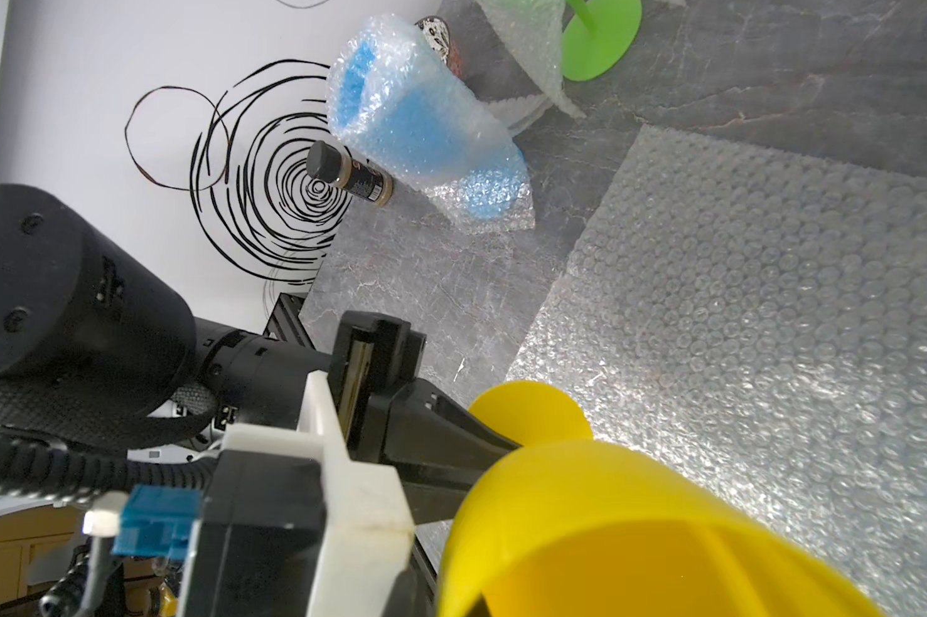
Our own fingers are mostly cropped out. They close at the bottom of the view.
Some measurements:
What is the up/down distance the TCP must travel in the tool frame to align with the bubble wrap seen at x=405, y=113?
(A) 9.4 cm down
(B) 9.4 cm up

B

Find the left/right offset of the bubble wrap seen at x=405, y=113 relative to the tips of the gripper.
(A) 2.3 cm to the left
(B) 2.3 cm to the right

A

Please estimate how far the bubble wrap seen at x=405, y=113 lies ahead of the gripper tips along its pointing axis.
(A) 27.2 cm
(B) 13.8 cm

A

